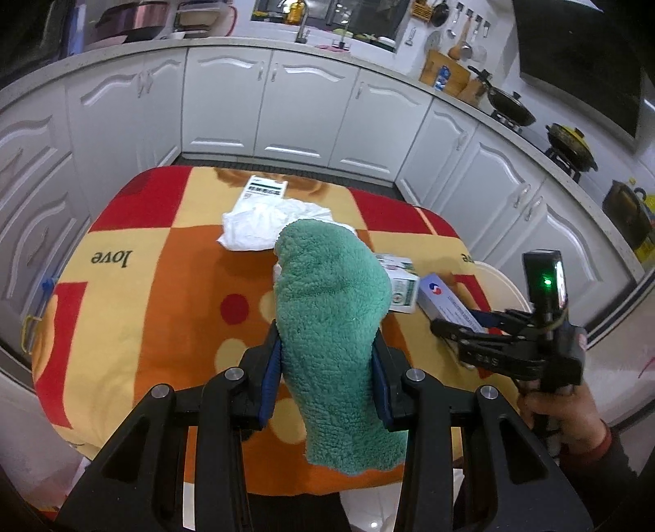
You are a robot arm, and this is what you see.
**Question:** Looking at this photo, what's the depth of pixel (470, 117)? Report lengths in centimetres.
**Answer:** 86.6

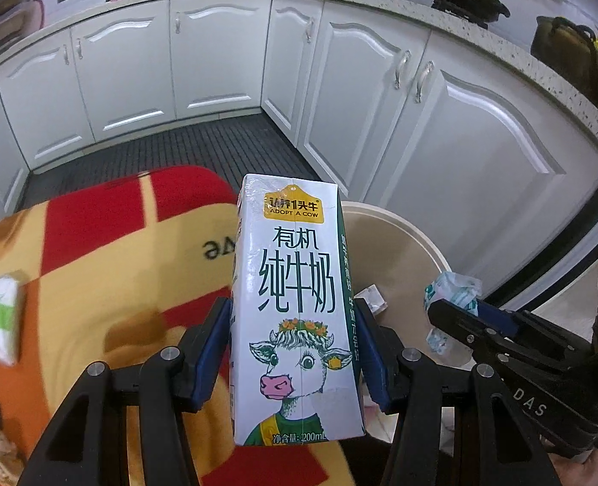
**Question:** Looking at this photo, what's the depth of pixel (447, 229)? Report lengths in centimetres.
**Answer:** 54.0

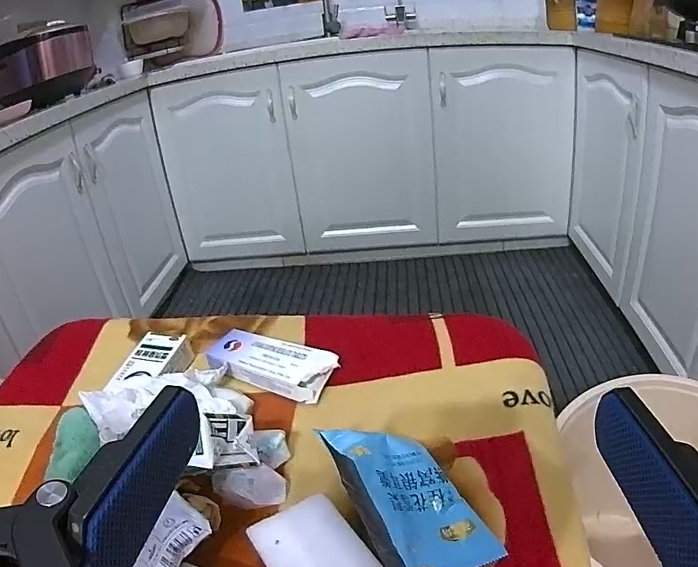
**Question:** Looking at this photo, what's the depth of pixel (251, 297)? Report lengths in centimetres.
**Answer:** 153.1

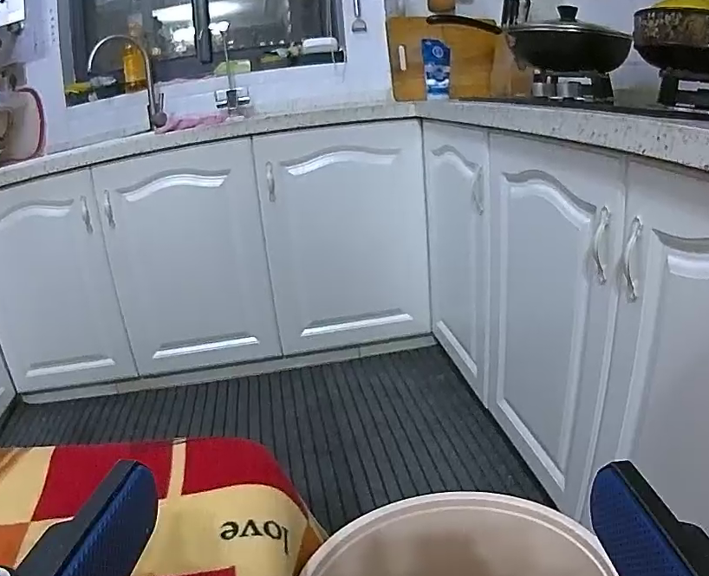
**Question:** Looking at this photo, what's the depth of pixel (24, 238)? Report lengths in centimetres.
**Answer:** 133.6

